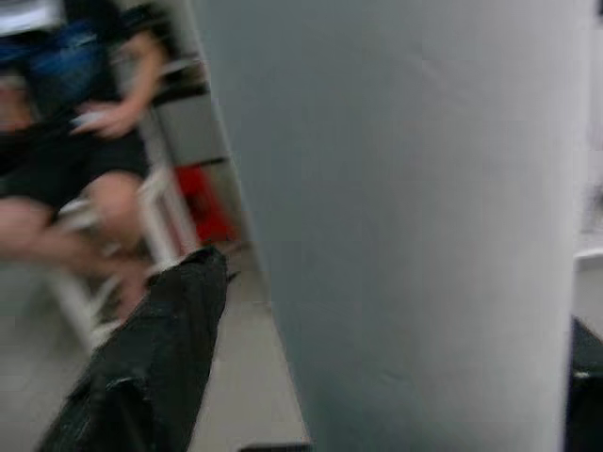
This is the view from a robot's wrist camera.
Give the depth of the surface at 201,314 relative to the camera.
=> 0.081 m.
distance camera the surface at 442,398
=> 0.054 m.
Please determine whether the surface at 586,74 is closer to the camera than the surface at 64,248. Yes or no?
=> Yes.
